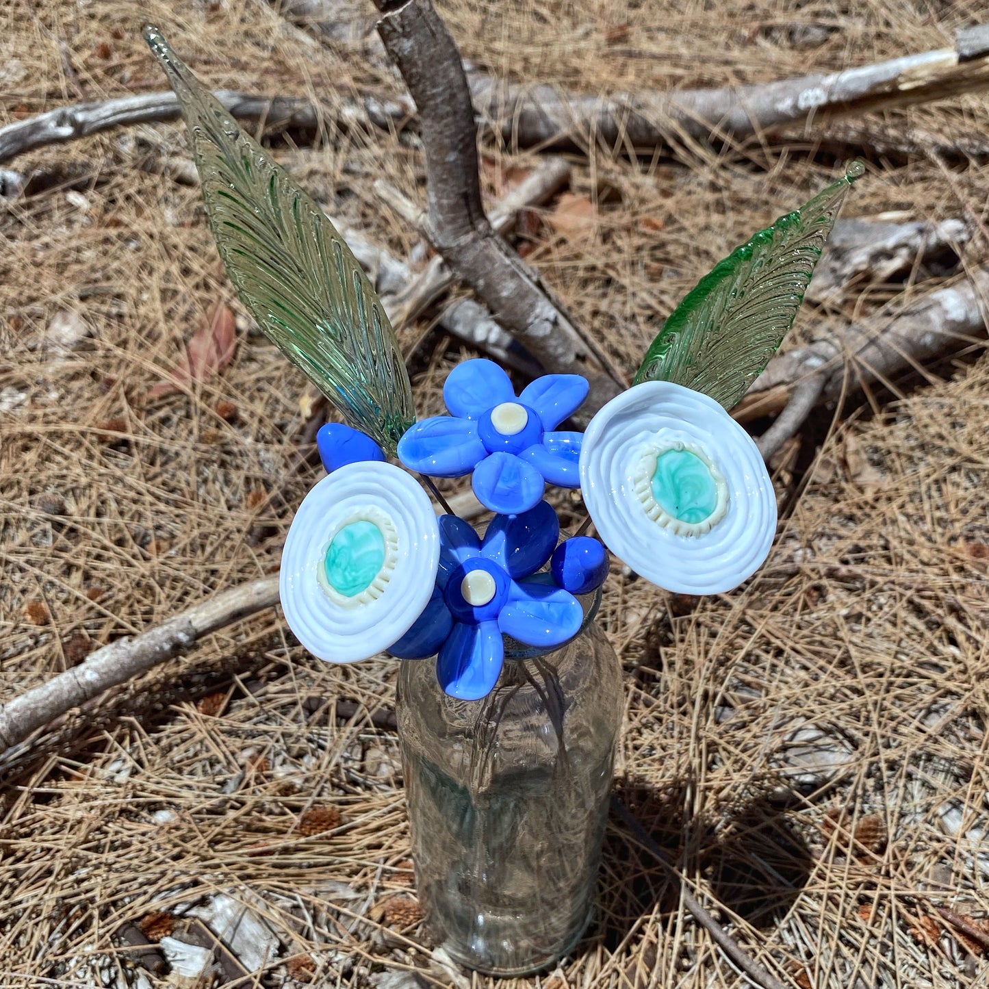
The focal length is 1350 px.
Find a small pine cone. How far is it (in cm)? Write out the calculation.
Position in the image: (858, 833)
Opposite edges: (824, 819), (886, 840)
Span in the image = √((886 − 824)² + (840 − 819)²) = 65 px
Physical span ≈ 2.8 cm
Depth = focal length × physical span / span in the image = 1350 × 2.8 / 65 = 58.2 cm
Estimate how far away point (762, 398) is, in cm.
69.5
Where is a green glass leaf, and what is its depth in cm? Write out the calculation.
Position in the image: (293, 266)
Opposite edges: (144, 29), (400, 435)
Span in the image = √((400 − 144)² + (435 − 29)²) = 480 px
Physical span ≈ 14.5 cm
Depth = focal length × physical span / span in the image = 1350 × 14.5 / 480 = 40.8 cm
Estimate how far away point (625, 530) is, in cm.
35.6
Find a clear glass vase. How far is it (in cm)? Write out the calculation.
Position in the image: (512, 800)
Opposite edges: (489, 972), (533, 651)
Span in the image = √((533 − 489)² + (972 − 651)²) = 324 px
Physical span ≈ 11.6 cm
Depth = focal length × physical span / span in the image = 1350 × 11.6 / 324 = 48.3 cm
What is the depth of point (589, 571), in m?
0.394
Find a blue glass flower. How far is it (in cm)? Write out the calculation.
Position in the image: (497, 598)
Opposite edges: (437, 675), (558, 521)
Span in the image = √((558 − 437)² + (675 − 521)²) = 196 px
Physical span ≈ 5.6 cm
Depth = focal length × physical span / span in the image = 1350 × 5.6 / 196 = 38.6 cm
